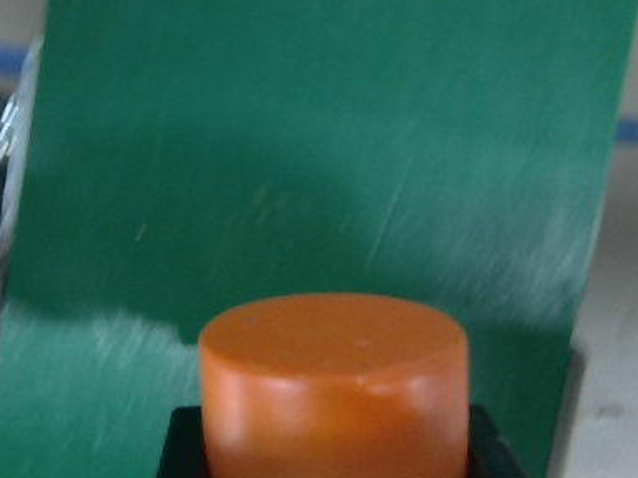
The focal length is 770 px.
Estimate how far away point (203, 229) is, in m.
0.20
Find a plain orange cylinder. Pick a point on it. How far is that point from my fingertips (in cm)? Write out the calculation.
Where the fingertips would meet: at (326, 449), depth ≈ 16.0 cm
Plain orange cylinder: at (338, 390), depth ≈ 11.8 cm
Forward = object depth - fingertip depth = 11.8 - 16.0 = -4.2 cm
Right of the fingertips ≈ -0.2 cm
Down from the fingertips ≈ -2.4 cm
Straight-line distance = √(forward² + right² + down²) = √((-4.2)² + (-0.2)² + (-2.4)²) = 4.8 cm
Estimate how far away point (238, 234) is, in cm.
19.7
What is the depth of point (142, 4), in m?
0.19
